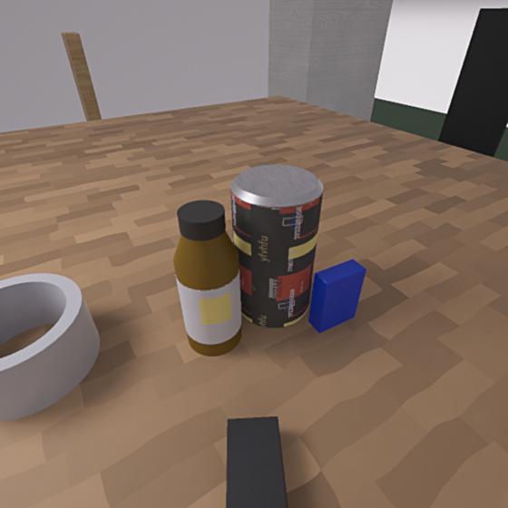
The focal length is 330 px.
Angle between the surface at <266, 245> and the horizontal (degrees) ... 90
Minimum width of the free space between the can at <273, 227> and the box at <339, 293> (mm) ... 5
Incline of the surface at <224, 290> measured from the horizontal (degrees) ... 90
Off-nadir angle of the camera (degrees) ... 54
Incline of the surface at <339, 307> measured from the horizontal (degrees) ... 90
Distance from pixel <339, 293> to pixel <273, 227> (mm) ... 83
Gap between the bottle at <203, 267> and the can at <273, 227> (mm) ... 5
